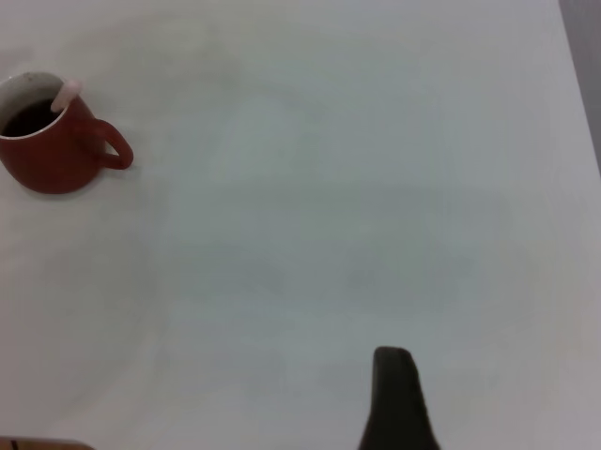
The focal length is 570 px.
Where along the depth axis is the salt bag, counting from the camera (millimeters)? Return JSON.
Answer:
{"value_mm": null}
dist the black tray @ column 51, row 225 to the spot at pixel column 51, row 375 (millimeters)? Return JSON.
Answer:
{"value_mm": null}
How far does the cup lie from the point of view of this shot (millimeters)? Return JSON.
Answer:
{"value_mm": 527}
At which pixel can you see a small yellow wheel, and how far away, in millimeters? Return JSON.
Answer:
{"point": null, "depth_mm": null}
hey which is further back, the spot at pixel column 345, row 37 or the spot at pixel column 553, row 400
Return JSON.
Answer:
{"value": "spot at pixel column 345, row 37"}
